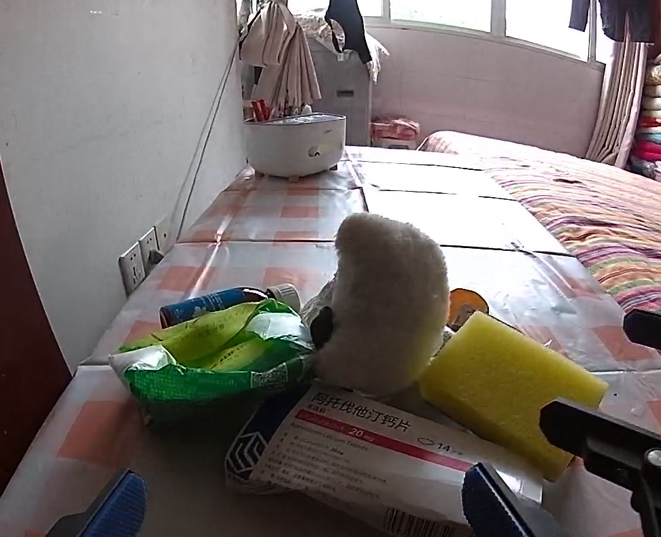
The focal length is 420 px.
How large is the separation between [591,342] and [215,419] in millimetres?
352

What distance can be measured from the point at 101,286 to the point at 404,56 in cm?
251.2

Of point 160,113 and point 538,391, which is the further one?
point 160,113

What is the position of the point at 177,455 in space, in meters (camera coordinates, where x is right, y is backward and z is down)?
(-0.094, -0.226, 0.112)

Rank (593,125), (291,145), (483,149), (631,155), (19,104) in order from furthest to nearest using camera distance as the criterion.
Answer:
1. (593,125)
2. (631,155)
3. (483,149)
4. (291,145)
5. (19,104)

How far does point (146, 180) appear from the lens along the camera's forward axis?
87.6 centimetres

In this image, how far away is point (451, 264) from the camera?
48.5 cm

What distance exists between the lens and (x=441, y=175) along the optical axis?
0.89 meters

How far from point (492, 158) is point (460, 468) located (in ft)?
3.89

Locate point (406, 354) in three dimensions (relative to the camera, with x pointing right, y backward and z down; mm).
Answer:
(41, -217, 45)

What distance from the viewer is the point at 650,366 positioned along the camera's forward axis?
0.32 meters

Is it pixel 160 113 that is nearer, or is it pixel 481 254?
pixel 481 254

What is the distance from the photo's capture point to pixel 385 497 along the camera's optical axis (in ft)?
0.52

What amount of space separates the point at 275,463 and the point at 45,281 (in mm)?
542

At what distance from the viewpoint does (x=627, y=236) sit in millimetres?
628

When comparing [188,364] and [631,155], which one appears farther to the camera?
[631,155]

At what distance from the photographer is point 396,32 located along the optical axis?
8.053 feet

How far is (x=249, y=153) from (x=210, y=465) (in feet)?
2.27

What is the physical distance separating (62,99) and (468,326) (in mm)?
682

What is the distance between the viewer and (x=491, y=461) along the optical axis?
169 mm

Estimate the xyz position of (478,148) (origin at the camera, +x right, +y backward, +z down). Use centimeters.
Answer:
(49.7, -132.2, -42.3)

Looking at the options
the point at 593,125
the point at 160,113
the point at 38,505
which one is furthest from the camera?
the point at 593,125

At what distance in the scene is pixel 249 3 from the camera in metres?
1.55
